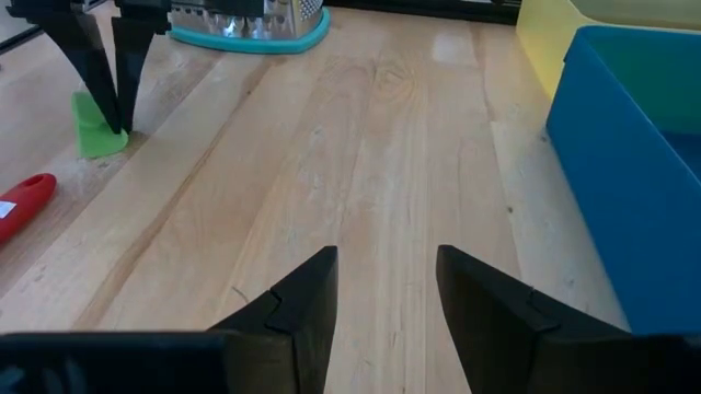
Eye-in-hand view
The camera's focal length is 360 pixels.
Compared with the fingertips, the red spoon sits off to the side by 178 millimeters left.
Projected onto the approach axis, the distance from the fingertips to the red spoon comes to 72 millimeters.
